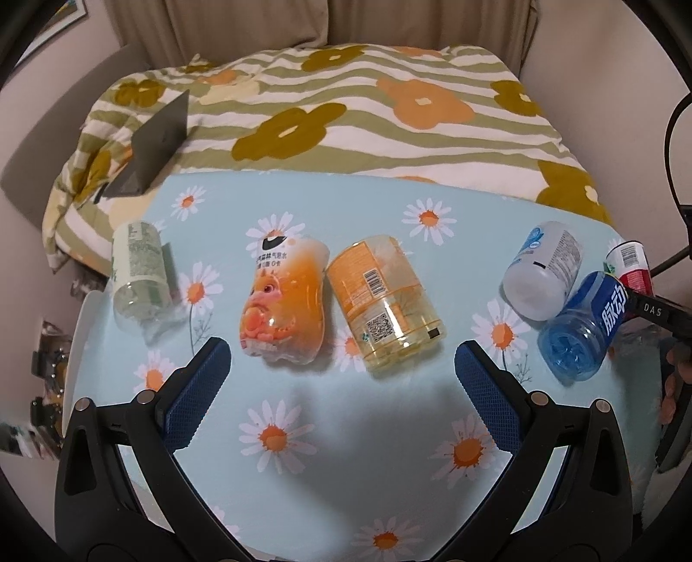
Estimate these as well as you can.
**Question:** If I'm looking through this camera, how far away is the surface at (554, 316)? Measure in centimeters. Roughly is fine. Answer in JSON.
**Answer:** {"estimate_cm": 17}

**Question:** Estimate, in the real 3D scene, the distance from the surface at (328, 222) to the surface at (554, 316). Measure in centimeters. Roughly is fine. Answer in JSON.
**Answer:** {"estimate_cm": 23}

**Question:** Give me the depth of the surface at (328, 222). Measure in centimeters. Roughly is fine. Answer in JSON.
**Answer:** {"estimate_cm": 26}

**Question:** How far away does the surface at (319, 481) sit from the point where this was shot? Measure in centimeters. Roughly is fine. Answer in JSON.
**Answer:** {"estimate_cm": 15}

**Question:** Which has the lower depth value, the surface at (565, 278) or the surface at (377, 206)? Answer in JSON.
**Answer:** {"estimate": "surface at (565, 278)"}

